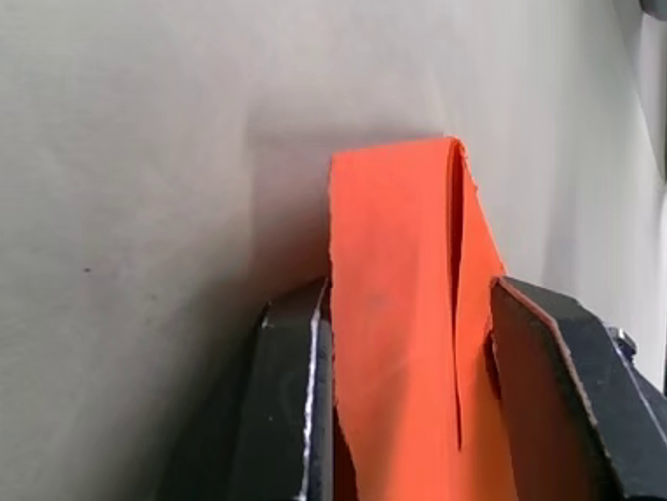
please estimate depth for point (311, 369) 2.9 in
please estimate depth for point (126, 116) 2.9 in
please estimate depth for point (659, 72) 20.0 in
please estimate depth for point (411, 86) 5.2 in
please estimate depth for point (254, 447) 2.5 in
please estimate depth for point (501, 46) 7.2 in
